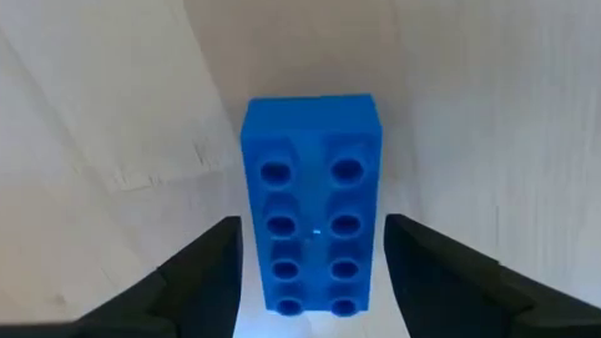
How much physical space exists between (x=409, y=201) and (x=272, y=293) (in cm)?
4.9

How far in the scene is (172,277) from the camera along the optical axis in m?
0.069

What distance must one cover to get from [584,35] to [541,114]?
0.020 meters

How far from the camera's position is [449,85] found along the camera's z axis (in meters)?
0.103

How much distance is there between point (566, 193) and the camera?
0.397 feet

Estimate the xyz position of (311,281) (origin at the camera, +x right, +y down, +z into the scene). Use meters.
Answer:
(0.003, 0.032, 0.114)

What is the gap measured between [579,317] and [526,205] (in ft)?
0.227

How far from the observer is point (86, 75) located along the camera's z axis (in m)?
0.103

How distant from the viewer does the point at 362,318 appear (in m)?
0.159

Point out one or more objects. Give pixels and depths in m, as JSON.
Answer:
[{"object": "blue oblong brick", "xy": [311, 223], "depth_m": 0.103}]

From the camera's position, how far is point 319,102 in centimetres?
10.2

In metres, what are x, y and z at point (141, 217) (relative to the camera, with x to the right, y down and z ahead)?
(-0.053, 0.016, 0.131)

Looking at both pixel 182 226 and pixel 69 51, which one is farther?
pixel 182 226

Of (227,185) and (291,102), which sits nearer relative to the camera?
(291,102)

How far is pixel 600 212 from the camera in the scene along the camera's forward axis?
0.125 meters

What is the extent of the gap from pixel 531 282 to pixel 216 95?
81 mm

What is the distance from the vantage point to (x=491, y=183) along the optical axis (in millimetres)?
120
